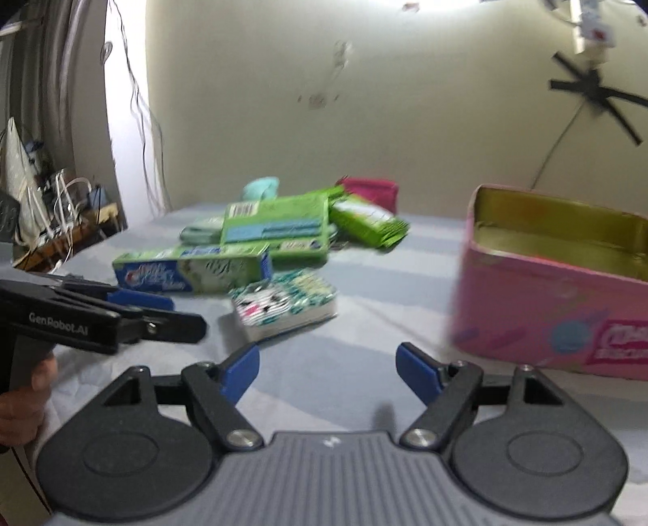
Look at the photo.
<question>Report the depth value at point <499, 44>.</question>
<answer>About 12.4 inches.</answer>
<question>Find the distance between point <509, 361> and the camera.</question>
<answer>About 7.0 inches.</answer>
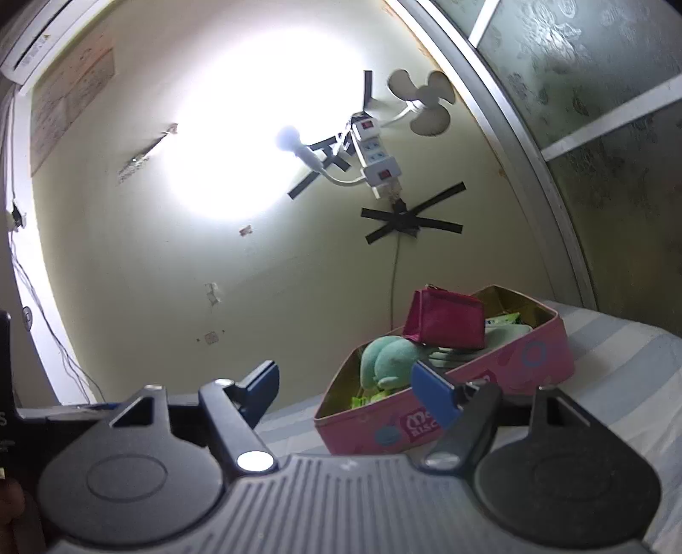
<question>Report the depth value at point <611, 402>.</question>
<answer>About 7.9 inches.</answer>
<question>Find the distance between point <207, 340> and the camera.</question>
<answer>About 27.3 inches.</answer>
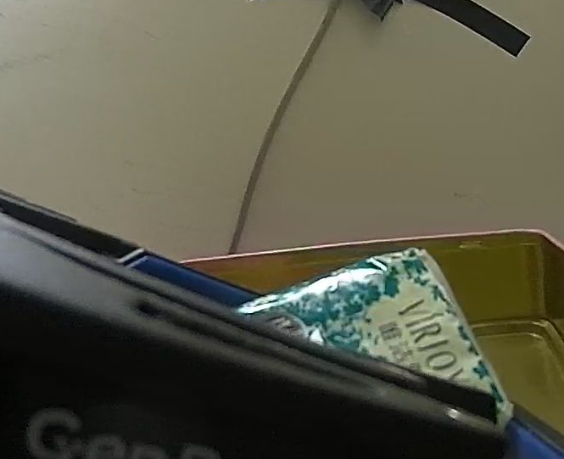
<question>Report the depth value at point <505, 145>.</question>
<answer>About 16.8 inches.</answer>
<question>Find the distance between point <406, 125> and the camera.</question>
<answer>About 17.1 inches.</answer>
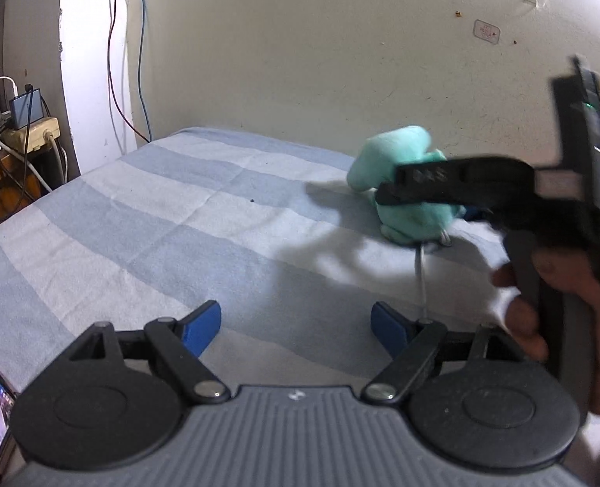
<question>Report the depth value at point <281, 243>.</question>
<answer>About 8.5 inches.</answer>
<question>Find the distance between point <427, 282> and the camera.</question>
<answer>About 7.7 inches.</answer>
